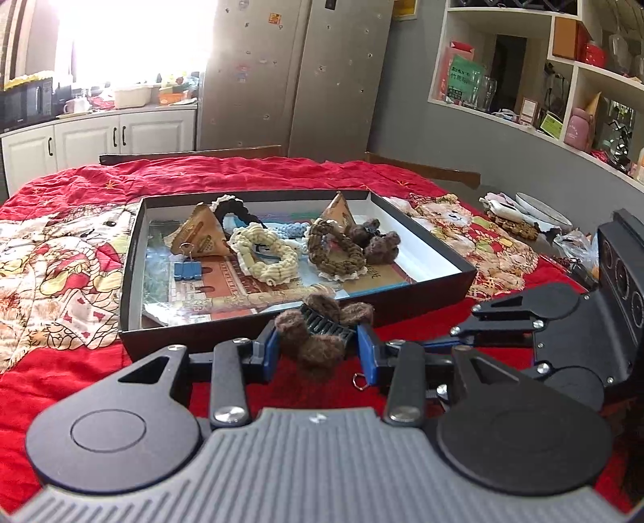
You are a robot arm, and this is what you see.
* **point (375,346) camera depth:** 11.6cm
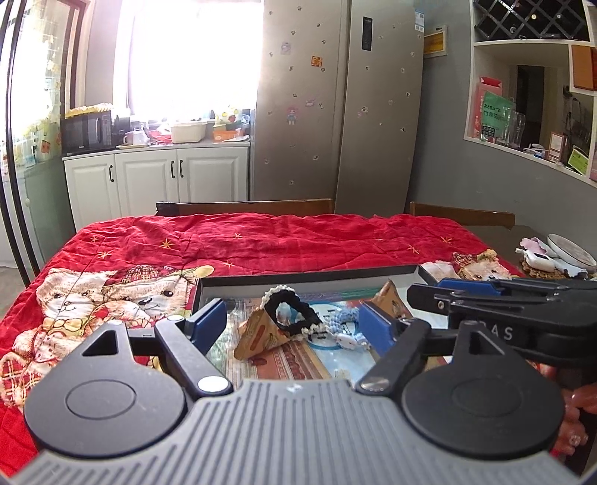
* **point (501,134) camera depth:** 95.1cm
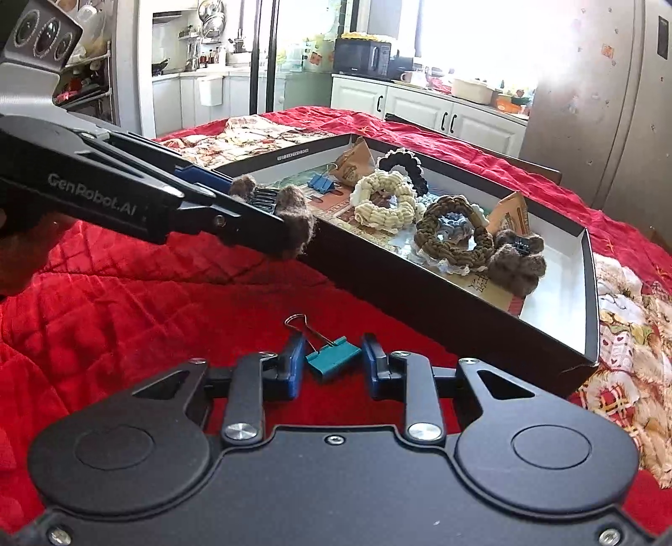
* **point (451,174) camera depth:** 33.6cm
